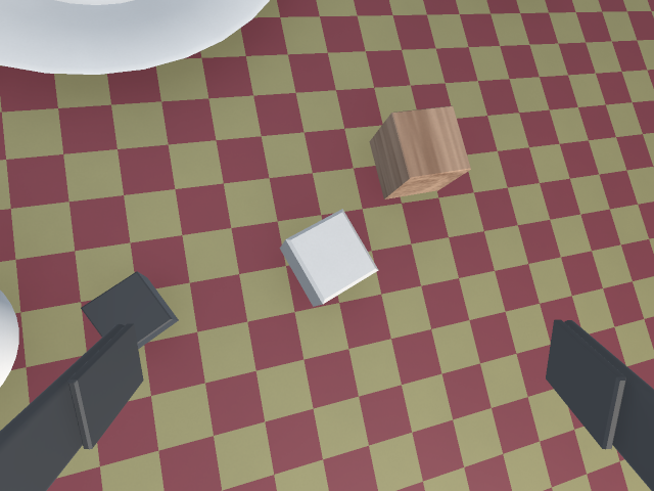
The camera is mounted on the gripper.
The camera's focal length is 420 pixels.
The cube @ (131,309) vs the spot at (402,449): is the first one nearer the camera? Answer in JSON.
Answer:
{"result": true}
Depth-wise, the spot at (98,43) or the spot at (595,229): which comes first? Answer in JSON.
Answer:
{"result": "spot at (98,43)"}
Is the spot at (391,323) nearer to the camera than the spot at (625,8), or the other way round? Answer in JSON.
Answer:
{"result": "spot at (391,323)"}
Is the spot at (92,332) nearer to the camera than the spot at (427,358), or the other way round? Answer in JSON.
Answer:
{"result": "spot at (92,332)"}
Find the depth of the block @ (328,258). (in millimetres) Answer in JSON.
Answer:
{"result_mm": 168}
